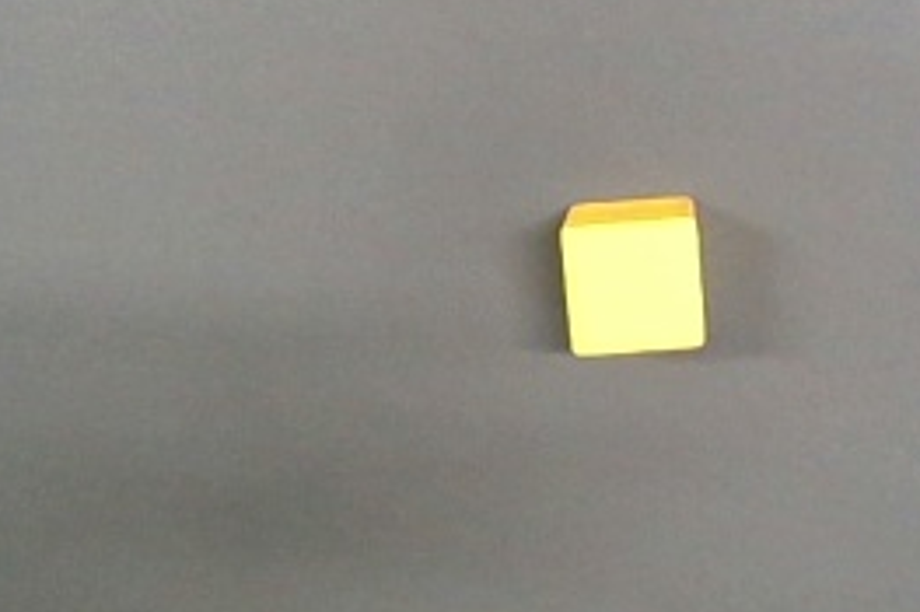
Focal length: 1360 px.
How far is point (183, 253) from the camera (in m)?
0.557
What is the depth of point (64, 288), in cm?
56.2
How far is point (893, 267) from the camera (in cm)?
54.6
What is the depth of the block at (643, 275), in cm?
50.0
